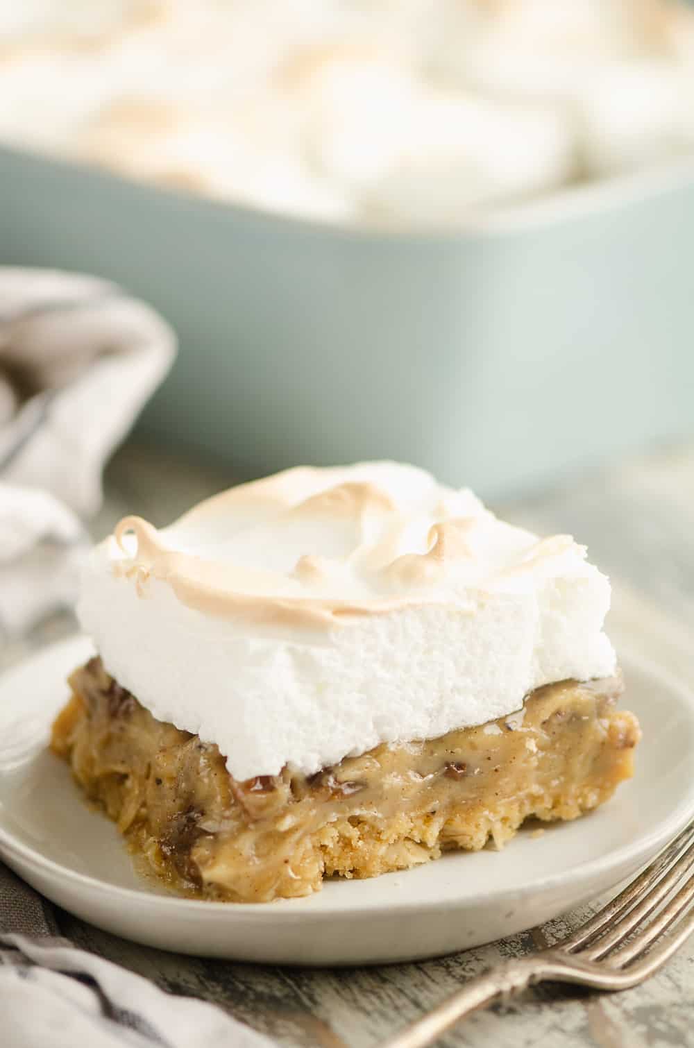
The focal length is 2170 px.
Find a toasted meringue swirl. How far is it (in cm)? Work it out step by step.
Location: (339, 613)
Opposite edges: (83, 622), (607, 605)
Span in pixels = √((607 - 83)² + (622 - 605)²) = 524 px
True span ≈ 8.7 cm
Depth = focal length × true span / span in pixels = 2170 × 8.7 / 524 = 36.0 cm
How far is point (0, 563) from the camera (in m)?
0.482
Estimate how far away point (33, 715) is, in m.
0.405
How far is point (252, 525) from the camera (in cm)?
38.8
